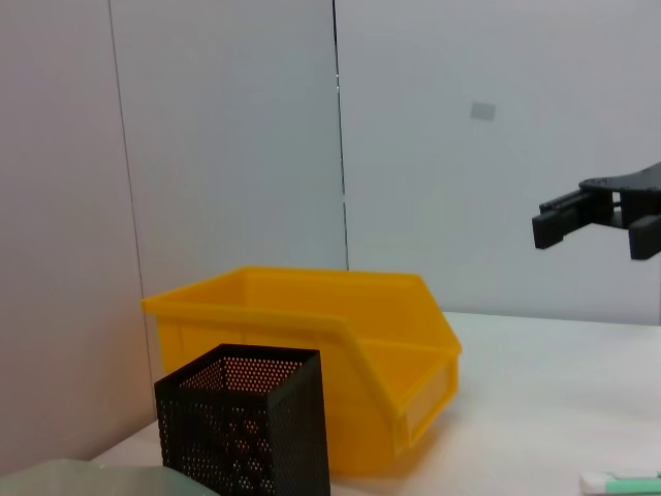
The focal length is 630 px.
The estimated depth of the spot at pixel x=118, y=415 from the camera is 54.1 centimeters.
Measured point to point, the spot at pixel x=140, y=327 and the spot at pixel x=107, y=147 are 15.9 centimeters apart.
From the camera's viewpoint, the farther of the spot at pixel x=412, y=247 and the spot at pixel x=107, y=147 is the spot at pixel x=412, y=247.
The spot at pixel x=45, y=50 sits 47.1 centimeters from the camera.
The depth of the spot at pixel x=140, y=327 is 56.1 centimeters.
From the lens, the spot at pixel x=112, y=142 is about 52.8 centimeters away.
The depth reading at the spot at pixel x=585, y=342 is 70.2 centimeters.
